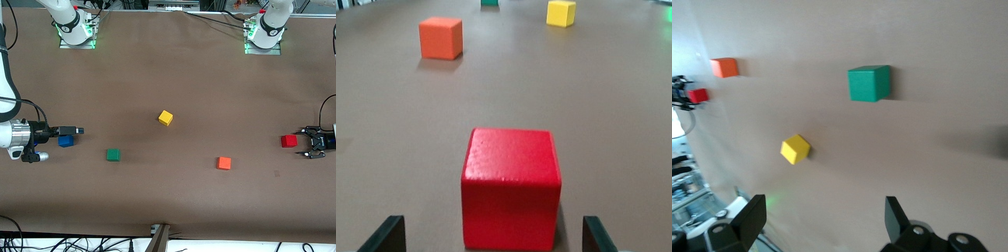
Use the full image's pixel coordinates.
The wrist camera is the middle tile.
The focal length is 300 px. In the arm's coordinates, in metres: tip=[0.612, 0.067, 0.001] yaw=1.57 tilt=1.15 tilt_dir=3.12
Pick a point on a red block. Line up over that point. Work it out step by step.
Red block: pixel (511, 187)
Where the gripper would land: (494, 223)
Error right in the picture: about 0.009 m
Error up in the picture: about -0.007 m (as if seen from straight overhead; perspective puts the point's pixel above the landing spot)
Picture right, in the arm's axes = (cos(yaw), sin(yaw)) = (cos(1.57), sin(1.57)) = (0.001, 1.000)
Picture up, in the arm's axes = (-sin(yaw), cos(yaw)) = (-1.000, 0.001)
Move = error right * picture right + error up * picture up = 0.009 * (0.001, 1.000) + (-0.007) * (-1.000, 0.001) = (0.007, 0.009) m
New position = tip + move = (0.612, 0.067) + (0.007, 0.009) = (0.619, 0.076) m
Length of the move = sqrt(0.007^2 + 0.009^2) = 0.011 m
Lined up to begin with (within 0.02 m)? 0.011 < 0.02, so yes
